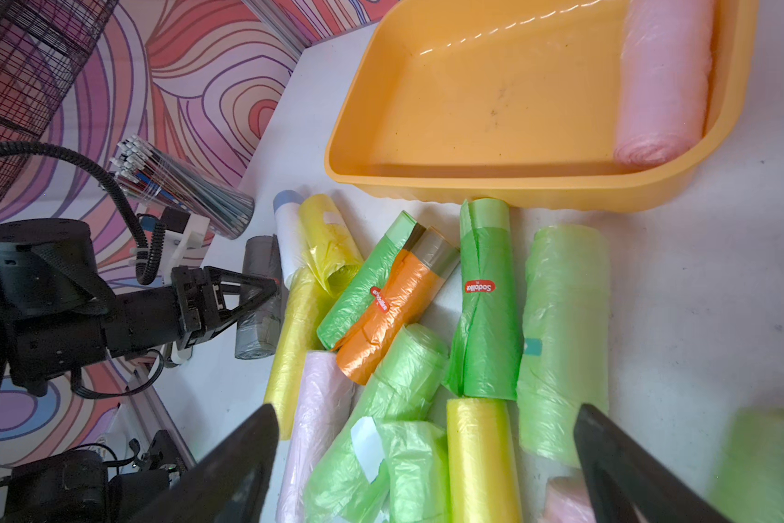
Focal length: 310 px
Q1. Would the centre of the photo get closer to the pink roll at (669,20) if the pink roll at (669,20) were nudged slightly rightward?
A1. no

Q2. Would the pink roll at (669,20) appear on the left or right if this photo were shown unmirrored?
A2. right

